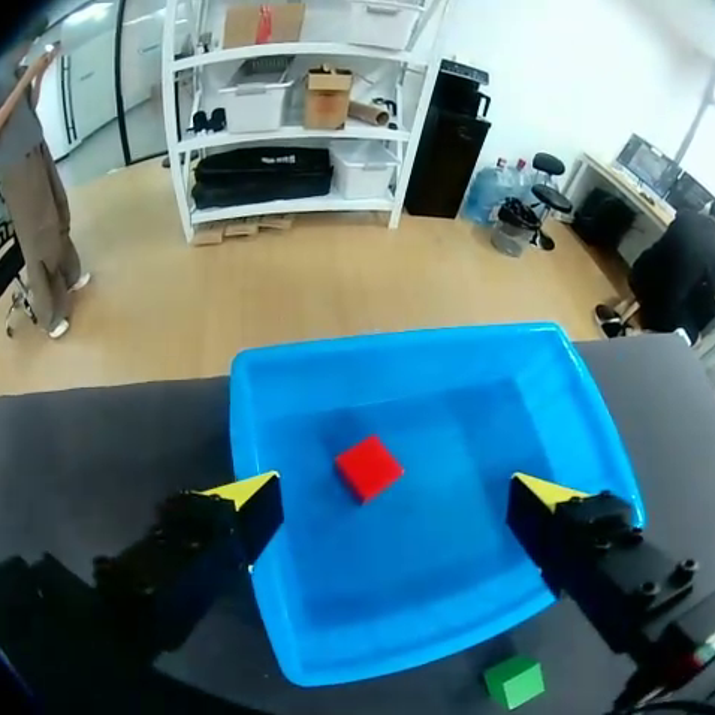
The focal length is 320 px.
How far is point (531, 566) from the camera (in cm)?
17.6
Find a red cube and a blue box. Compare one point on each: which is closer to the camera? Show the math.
Red cube: pixel (367, 465), depth ≈ 17.1 cm
Blue box: pixel (560, 446), depth ≈ 21.5 cm
Depths: 17.1 < 21.5
Answer: red cube
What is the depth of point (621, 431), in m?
0.264
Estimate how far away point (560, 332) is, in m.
0.208
